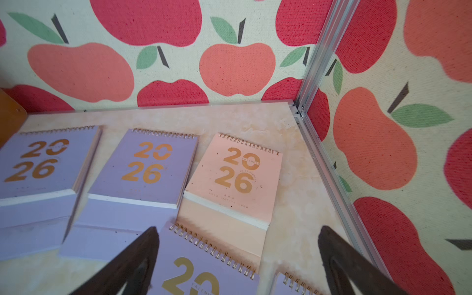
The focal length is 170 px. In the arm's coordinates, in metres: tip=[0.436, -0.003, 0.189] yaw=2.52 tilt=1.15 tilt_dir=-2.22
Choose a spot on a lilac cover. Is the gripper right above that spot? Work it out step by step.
Lilac cover: at (163, 192)
Going straight down, the gripper lands at: (229, 267)
Offset right in the picture ≈ -0.114 m
Offset up in the picture ≈ 0.093 m
Picture right, in the arm's axes = (cos(yaw), sin(yaw)) = (cos(2.52), sin(2.52)) = (-0.813, 0.582)
Picture up, in the arm's axes = (-sin(yaw), cos(yaw)) = (-0.582, -0.813)
Move = offset right × picture right + offset up × picture up = -0.114 × (-0.813, 0.582) + 0.093 × (-0.582, -0.813) = (0.039, -0.142) m
Target = tip + move = (0.436, -0.003) + (0.039, -0.142) = (0.475, -0.145) m
Distance to move = √(0.039² + (-0.142)²) = 0.147 m
Lined up (within 0.02 m)? 0.147 ≥ 0.02, so no
